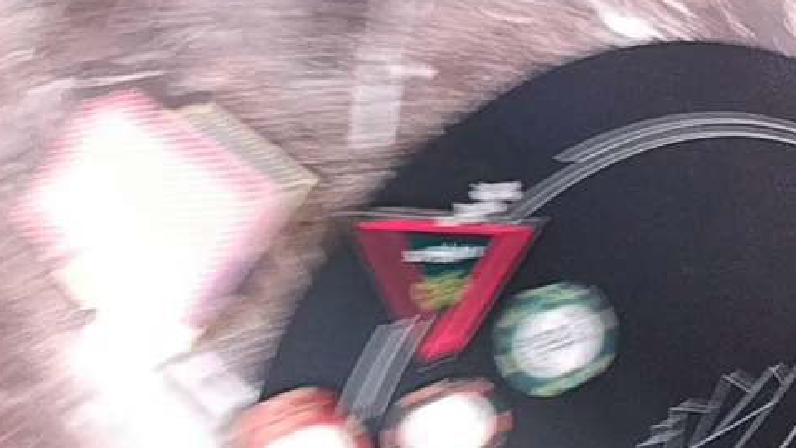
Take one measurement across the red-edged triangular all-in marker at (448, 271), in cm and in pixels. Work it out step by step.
True size ≈ 5.7 cm
Edge pixels: (448, 218), (448, 355)
Size in the image = 355 - 218 = 137 px
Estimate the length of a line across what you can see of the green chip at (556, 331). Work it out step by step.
True size ≈ 4.4 cm
Edge pixels: (556, 284), (556, 394)
Size in the image = 394 - 284 = 110 px
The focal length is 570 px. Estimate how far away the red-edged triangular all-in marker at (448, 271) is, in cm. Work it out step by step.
Depth = focal length · true size / size in the image = 570 · 5.7 / 137 = 23.7 cm
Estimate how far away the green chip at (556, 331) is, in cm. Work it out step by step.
Depth = focal length · true size / size in the image = 570 · 4.4 / 110 = 22.8 cm
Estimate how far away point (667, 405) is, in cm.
22.1
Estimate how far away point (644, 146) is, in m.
0.247
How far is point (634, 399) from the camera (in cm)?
22.2
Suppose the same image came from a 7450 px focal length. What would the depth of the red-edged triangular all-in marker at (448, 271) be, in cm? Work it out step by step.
Depth = focal length · true size / size in the image = 7450 · 5.7 / 137 = 310.0 cm
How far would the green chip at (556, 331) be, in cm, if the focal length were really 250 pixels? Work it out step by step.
Depth = focal length · true size / size in the image = 250 · 4.4 / 110 = 10.0 cm
